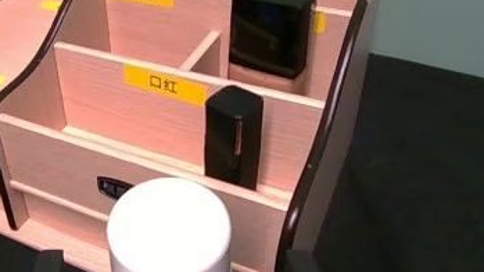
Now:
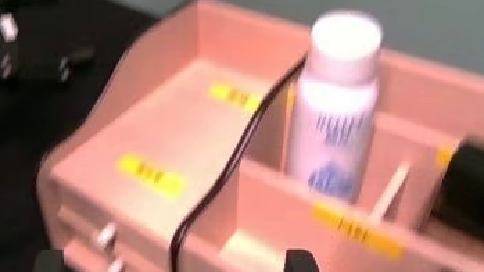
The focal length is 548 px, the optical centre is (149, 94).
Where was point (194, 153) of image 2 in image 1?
[19, 53]
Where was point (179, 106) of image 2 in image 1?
[8, 19]
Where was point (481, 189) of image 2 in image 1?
[262, 12]
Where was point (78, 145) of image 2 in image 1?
out of view
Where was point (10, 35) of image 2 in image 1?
out of view
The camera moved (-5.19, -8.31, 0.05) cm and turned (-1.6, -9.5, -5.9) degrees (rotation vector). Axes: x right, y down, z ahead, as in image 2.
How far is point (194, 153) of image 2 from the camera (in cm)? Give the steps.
Same point in image 1: (19, 53)
Lens distortion: small
With the camera's turn undone = (19, 53) rotated by (1.6, 9.5, 5.9) degrees = (117, 30)
Disparity in y = 30 - 153 = -123 px
Pixels from centre = 30 - 94 = -64 px
Depth = (focal length * move down - pixels from centre * move ahead) / disparity = (548 * (-8.31) - (-64) * 0.05) / (-123) = (-4553.88 - (-3.2)) / (-123) = -4550.68 / (-123) = 37.0 cm
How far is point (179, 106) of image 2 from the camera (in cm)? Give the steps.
Same point in image 1: (8, 19)
Lens distortion: small
With the camera's turn undone = (8, 19) rotated by (1.6, 9.5, 5.9) degrees = (110, -4)
Disparity in y = -4 - 106 = -110 px
Pixels from centre = -4 - 94 = -98 px
Depth = (focal length * move down - pixels from centre * move ahead) / disparity = (548 * (-8.31) - (-98) * 0.05) / (-110) = (-4553.88 - (-4.9)) / (-110) = -4548.98 / (-110) = 41.4 cm
